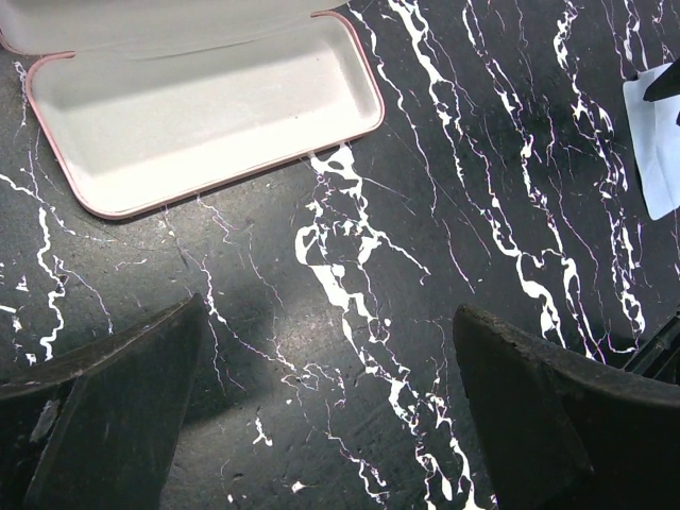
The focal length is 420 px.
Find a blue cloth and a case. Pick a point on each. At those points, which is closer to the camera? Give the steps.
Blue cloth: pixel (655, 130), depth ≈ 40.1 cm
Case: pixel (164, 100), depth ≈ 19.5 cm
Compare the depths: 19.5 < 40.1
Answer: case
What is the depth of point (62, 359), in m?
0.090
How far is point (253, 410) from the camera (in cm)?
20.3
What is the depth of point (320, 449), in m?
0.217
